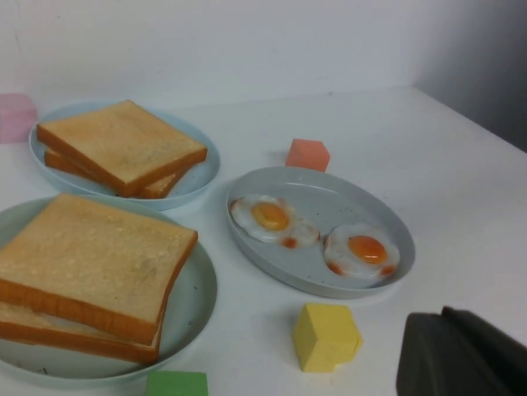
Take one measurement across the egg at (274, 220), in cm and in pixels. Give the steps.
True size: about 9.1 cm
Edges: (230, 210), (318, 230)
Size in the image = sqrt((318 - 230)^2 + (230 - 210)^2) = 90 px
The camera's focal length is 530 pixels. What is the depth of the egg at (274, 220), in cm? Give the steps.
Distance = focal length * true size / size in the image = 530 * 9.1 / 90 = 53.6 cm
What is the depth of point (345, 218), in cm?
57.2
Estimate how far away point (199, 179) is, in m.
0.569
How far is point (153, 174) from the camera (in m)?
0.513
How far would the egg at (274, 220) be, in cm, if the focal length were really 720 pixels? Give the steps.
Distance = focal length * true size / size in the image = 720 * 9.1 / 90 = 72.8 cm
